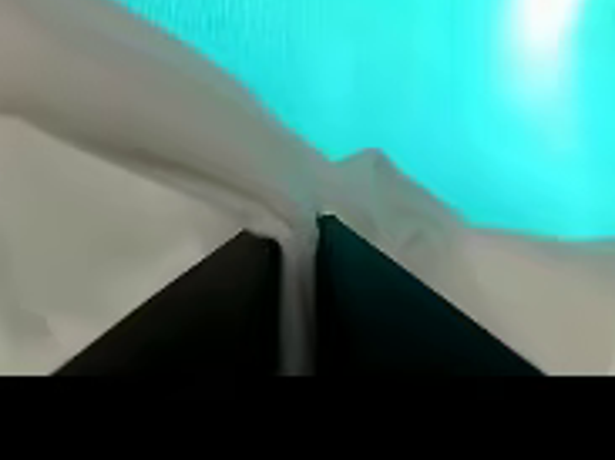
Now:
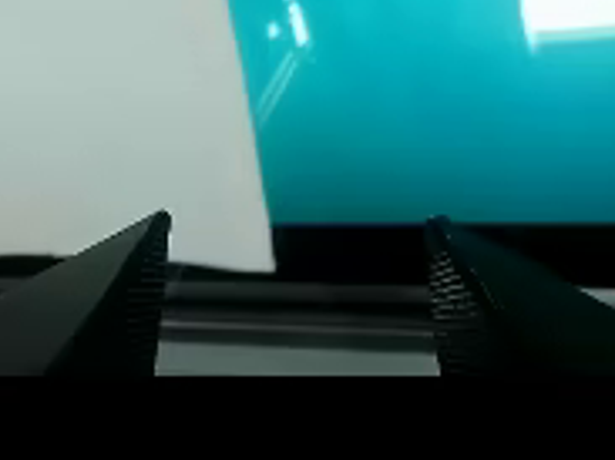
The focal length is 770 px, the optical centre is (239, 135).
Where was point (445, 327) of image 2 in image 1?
on the gripper
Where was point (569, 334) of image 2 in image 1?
on the gripper
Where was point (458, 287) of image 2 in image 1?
on the gripper
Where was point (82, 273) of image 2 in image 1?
on the gripper
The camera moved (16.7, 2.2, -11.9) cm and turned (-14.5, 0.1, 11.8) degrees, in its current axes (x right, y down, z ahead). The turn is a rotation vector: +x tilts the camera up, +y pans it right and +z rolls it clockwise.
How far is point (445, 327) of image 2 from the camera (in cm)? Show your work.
In image 1: it moves with the camera, so can't triangulate
Estimated depth ≈ 15.4 cm
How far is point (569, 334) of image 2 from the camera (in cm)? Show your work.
In image 1: it moves with the camera, so can't triangulate
Estimated depth ≈ 10.6 cm
